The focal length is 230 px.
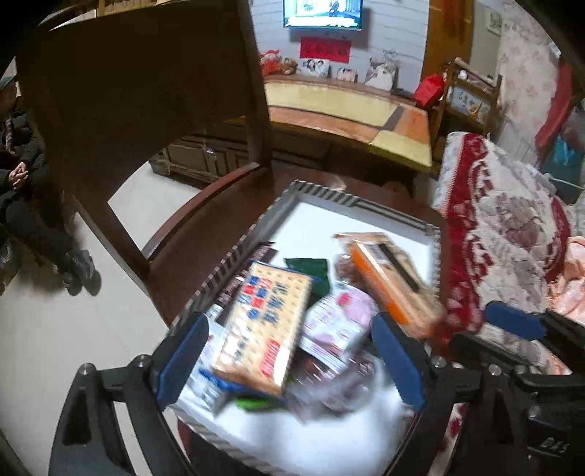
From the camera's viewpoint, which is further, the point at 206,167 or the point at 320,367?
the point at 206,167

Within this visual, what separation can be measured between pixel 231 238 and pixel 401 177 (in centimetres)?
47.1

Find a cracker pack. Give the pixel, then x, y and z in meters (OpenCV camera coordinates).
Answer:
[263, 325], at (-0.021, 0.058, 0.169)

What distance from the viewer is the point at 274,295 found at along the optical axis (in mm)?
186

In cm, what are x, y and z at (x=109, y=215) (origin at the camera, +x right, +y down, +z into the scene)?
(-20.9, -4.3, 19.7)

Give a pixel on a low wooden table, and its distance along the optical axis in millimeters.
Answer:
[347,110], 683 millimeters

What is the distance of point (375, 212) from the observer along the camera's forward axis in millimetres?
300

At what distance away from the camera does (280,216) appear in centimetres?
31.8

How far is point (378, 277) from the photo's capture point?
17.3cm

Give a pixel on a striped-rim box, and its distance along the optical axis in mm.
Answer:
(233, 252), 241 mm

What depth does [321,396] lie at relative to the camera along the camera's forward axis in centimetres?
13.1

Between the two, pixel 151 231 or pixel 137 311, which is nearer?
pixel 137 311

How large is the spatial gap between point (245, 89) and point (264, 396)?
42.1 cm

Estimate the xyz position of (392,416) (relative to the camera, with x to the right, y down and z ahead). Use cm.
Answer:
(9.8, 15.6, 15.4)

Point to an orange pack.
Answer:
[394,282]

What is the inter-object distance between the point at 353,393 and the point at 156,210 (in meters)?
1.183

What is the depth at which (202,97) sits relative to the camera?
24.9 cm

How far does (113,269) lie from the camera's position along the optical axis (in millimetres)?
769

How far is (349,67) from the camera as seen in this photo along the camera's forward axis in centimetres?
140.7

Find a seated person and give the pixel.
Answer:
(22, 190)

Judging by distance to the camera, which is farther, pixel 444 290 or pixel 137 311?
pixel 137 311

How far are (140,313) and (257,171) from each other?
2.138 ft

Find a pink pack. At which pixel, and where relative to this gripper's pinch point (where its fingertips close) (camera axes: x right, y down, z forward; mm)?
(340,321), offset (41, 21, 39)
